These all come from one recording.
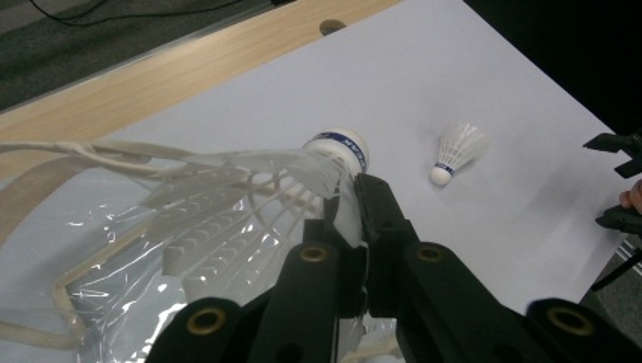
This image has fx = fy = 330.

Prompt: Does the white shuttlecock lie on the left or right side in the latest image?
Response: Right

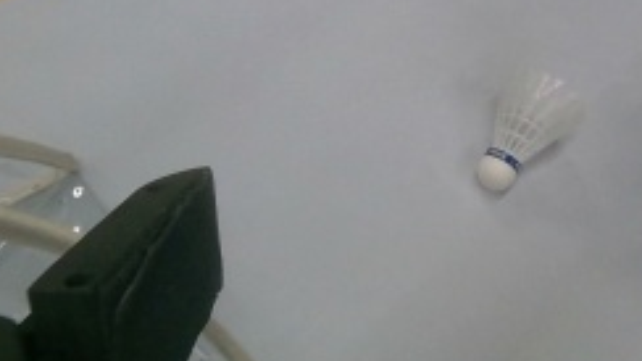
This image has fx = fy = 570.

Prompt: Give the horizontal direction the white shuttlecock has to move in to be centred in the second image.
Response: Left

